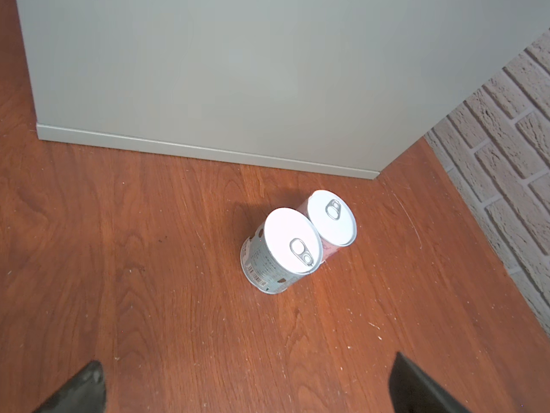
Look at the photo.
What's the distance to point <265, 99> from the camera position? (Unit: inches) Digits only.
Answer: 13.5
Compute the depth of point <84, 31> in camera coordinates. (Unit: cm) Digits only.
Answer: 22.5
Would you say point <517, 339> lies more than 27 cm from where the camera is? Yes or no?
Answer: Yes
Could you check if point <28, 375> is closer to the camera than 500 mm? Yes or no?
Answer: Yes
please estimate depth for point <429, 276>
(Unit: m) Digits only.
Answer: 0.517
